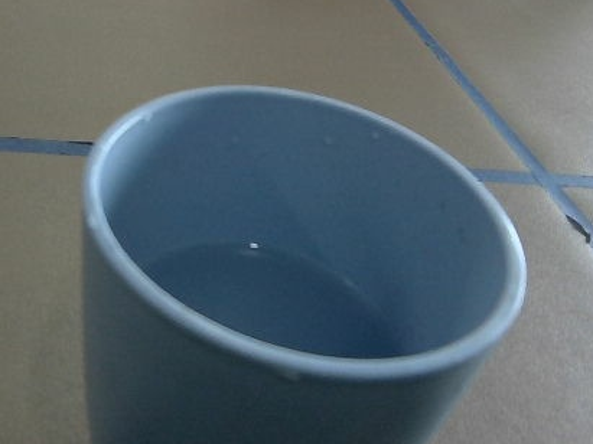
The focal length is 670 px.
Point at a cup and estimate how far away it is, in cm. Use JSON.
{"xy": [305, 280], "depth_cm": 17.1}
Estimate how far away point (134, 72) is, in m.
0.369
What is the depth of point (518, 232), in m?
0.303
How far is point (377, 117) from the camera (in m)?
0.149
